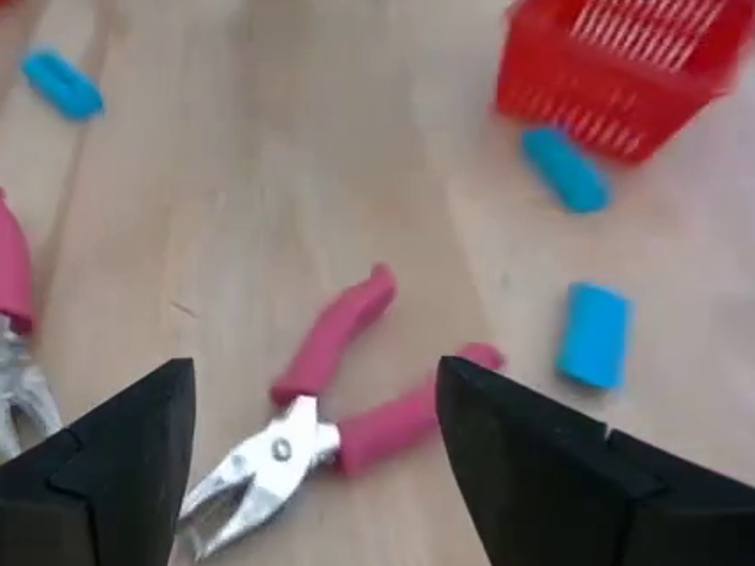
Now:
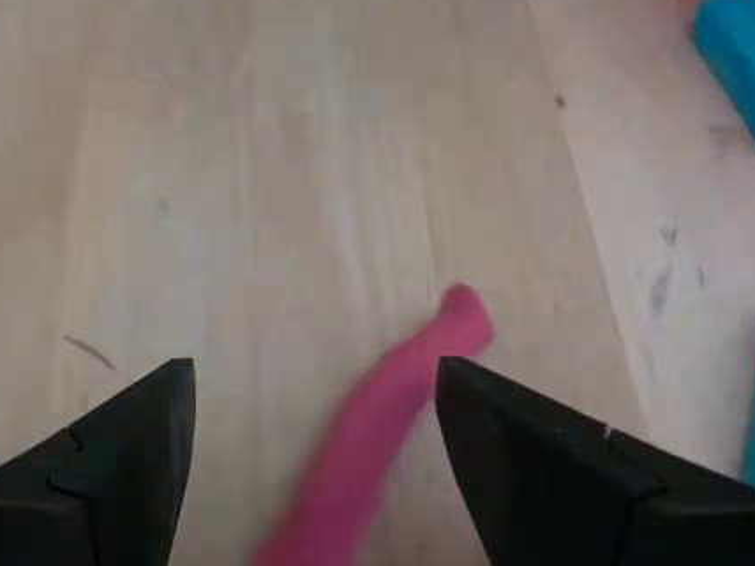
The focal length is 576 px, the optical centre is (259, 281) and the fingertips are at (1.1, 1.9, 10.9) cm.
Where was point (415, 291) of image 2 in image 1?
[357, 269]
